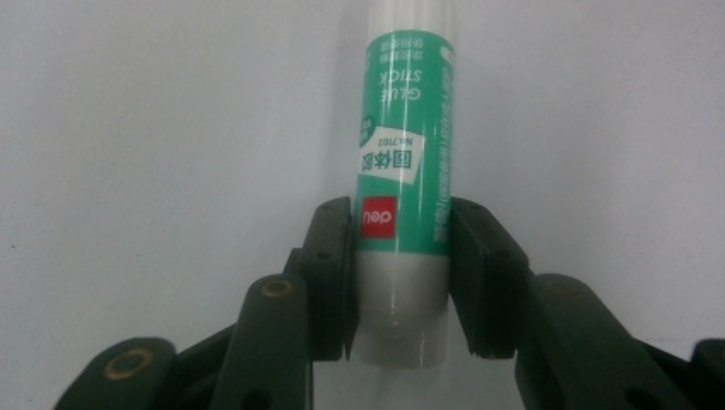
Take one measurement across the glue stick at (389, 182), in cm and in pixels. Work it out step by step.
Physical size ≈ 2.1 cm
Opposite edges: (357, 182), (448, 184)
Size in pixels = √((448 - 357)² + (184 - 182)²) = 91 px
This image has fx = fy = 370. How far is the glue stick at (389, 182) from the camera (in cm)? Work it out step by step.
Distance from the camera = focal length · physical size / size in pixels = 370 · 2.1 / 91 = 8.5 cm
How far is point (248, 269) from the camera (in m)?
0.112
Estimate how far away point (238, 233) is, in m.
0.113
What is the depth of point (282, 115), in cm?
11.8
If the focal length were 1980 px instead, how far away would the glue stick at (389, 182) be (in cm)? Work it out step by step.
Distance from the camera = focal length · physical size / size in pixels = 1980 · 2.1 / 91 = 45.7 cm
